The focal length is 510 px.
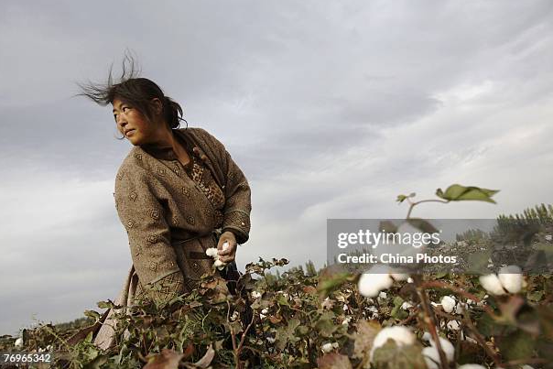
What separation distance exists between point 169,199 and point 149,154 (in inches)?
13.9

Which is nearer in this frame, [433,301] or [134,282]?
[433,301]

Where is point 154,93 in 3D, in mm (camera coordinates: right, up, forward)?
(-746, 553, 3134)

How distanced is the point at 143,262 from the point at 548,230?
4.25 metres

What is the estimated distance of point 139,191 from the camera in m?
2.72

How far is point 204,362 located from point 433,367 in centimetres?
58

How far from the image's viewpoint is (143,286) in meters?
2.69

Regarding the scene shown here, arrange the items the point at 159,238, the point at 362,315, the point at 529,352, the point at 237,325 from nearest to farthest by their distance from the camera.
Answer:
the point at 529,352 → the point at 237,325 → the point at 362,315 → the point at 159,238

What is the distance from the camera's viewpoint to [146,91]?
307 centimetres

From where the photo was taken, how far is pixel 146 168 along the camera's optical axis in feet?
9.37

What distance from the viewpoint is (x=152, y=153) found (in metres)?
3.00

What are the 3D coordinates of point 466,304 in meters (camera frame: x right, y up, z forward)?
(0.66, -0.42, 1.78)

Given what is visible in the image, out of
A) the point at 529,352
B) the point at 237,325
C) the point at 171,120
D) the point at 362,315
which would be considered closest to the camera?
the point at 529,352

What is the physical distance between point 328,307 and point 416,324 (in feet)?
1.55

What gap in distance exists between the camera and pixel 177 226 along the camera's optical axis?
2.79 metres

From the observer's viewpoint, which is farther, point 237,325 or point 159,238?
point 159,238

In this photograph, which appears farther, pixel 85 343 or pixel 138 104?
pixel 138 104

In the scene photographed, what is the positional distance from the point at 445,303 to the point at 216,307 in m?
0.80

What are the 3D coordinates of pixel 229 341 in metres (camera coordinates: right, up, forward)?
(-0.22, -0.71, 2.34)

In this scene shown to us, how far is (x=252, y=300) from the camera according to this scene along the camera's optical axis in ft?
8.35

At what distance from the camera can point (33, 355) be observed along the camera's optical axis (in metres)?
2.12

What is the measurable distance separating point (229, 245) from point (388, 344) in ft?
6.61

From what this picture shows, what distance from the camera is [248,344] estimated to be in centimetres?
228
